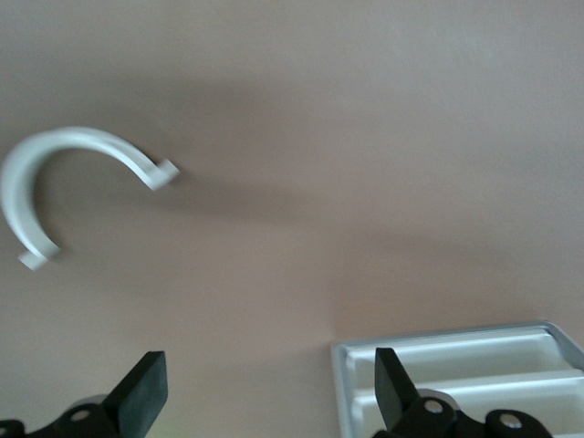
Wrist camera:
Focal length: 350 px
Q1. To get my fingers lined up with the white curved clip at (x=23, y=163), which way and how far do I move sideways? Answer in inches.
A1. left 10.1 inches

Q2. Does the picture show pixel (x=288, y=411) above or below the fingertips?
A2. below

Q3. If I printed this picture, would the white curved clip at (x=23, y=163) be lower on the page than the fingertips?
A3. no

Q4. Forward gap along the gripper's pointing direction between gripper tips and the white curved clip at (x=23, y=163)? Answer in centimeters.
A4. 18.9 centimeters

